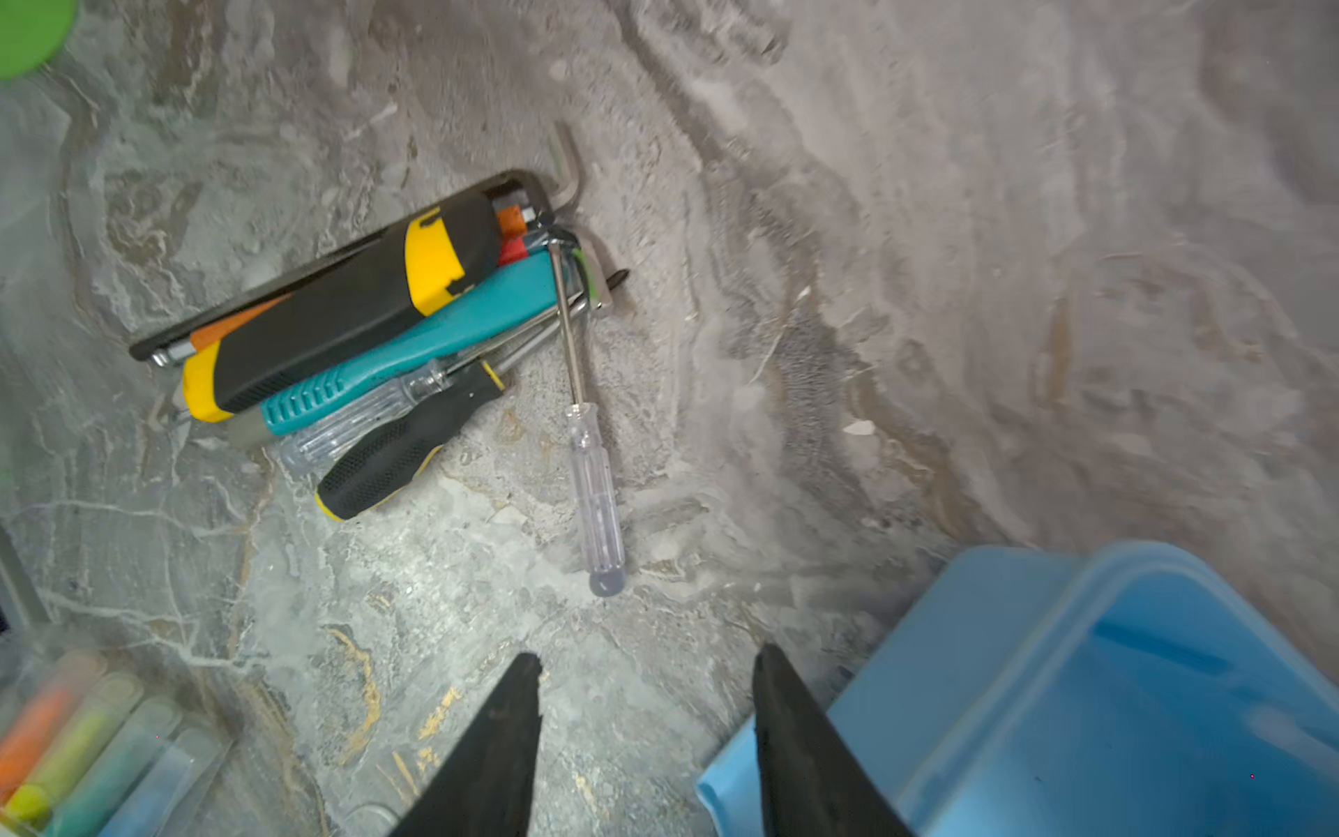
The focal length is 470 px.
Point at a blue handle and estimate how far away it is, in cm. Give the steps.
Position in the image: (513, 294)
Edge pixels: (264, 419), (553, 274)
Apparent size = sqrt((553 - 264)**2 + (419 - 274)**2) = 323 px
Physical size ~ 13.7 cm
Depth = focal length * physical size / apparent size = 470 * 13.7 / 323 = 19.9 cm
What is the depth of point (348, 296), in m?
0.192
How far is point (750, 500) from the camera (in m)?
0.204
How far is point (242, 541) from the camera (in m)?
0.208
